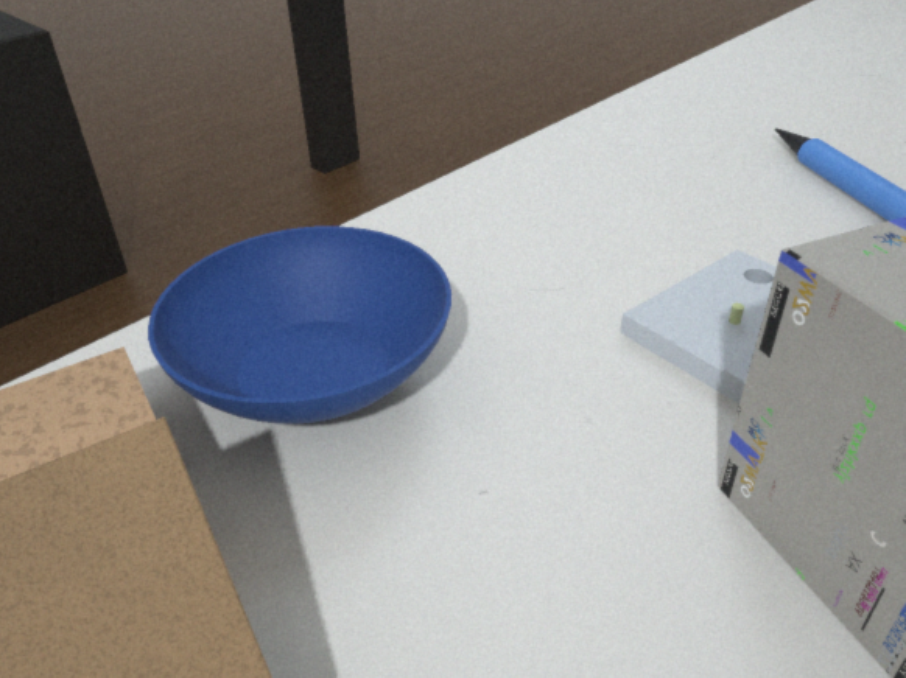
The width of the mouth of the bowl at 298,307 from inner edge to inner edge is 4 inches.
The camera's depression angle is 38°.
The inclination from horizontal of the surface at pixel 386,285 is 50°.
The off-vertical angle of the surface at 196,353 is 42°.
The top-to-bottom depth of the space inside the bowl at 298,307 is 1 inch.
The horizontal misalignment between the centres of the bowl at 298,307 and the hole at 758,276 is 7 inches.
